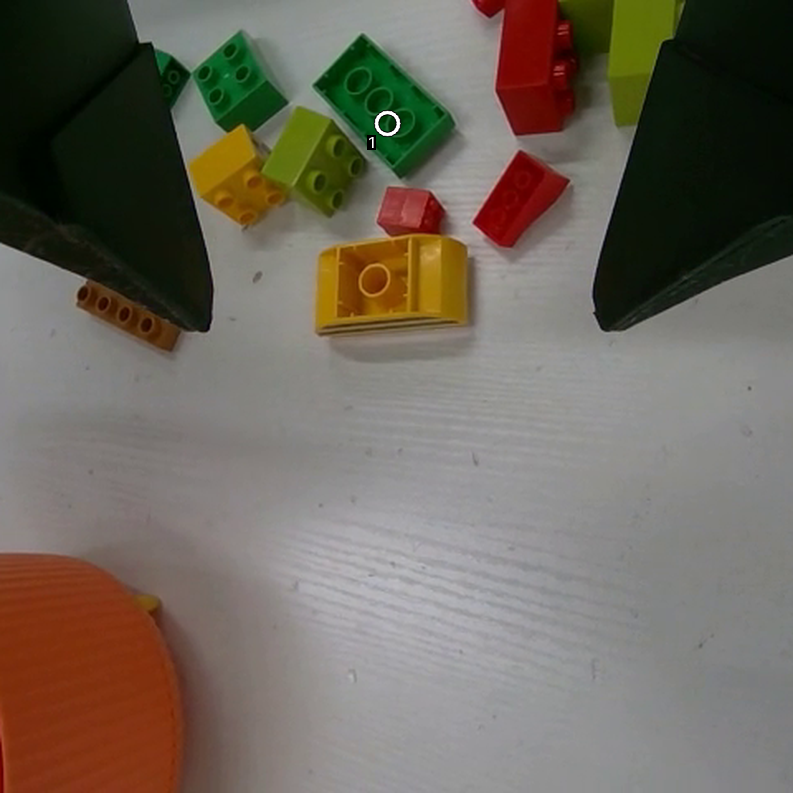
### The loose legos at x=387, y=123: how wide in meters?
It measures about 0.032 m.

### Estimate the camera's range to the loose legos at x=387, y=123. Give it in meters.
The camera is 0.268 m from the loose legos at x=387, y=123.

